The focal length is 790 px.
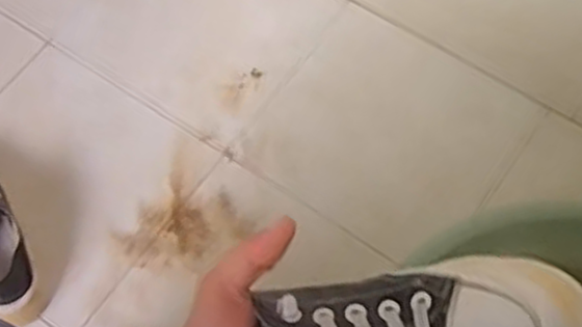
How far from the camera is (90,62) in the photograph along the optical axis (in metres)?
1.11

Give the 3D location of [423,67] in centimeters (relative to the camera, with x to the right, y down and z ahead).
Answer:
(17.4, -12.6, 107.4)

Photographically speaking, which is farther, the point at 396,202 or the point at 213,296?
the point at 396,202

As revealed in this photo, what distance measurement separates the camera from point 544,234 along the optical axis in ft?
2.82

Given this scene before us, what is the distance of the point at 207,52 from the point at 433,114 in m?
0.32

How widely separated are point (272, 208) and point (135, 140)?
20.7 cm

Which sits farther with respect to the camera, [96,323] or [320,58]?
[320,58]

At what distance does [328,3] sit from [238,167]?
0.944 feet

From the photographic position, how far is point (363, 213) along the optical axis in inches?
39.02

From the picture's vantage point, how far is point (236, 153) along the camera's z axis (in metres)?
1.05

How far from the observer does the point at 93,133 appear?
1.06m

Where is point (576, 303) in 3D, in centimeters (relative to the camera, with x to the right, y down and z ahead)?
(12.3, 6.1, 35.2)

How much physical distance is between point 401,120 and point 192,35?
32.1 centimetres

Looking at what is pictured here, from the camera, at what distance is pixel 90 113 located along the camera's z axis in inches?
42.24

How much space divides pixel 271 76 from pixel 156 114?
170 mm

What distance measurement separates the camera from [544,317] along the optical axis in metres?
0.36

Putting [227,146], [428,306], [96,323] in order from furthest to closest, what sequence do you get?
[227,146]
[96,323]
[428,306]

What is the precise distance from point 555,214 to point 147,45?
23.43 inches

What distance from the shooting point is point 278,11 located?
1149 millimetres

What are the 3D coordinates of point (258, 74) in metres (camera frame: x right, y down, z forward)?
(-0.046, -0.124, 1.110)

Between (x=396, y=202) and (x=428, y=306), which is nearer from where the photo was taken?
(x=428, y=306)

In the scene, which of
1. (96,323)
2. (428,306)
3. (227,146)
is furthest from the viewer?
(227,146)

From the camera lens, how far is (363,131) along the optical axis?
1.05 m
